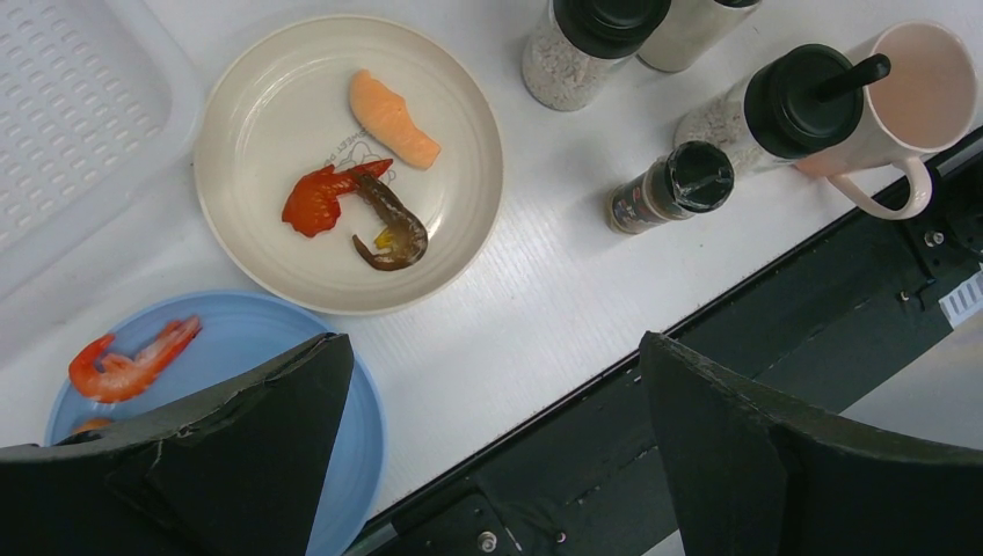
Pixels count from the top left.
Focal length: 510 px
In the camera image, which way does the gripper travel when it goes straight from the brown shrimp at <400, 242> over to the orange shrimp at <128, 375>: right or left?
Answer:
left
If your gaze crosses the photo side to side and lands on the orange shrimp at <128, 375> earlier than the brown shrimp at <400, 242>, which edge is it heading toward, left or right?
Answer:
right
Suppose two copies of the blue plate at <254, 324> slid sideways at the same speed in opposite directions. Which way, left or right, is the one that exits the photo last going?
Answer:
right
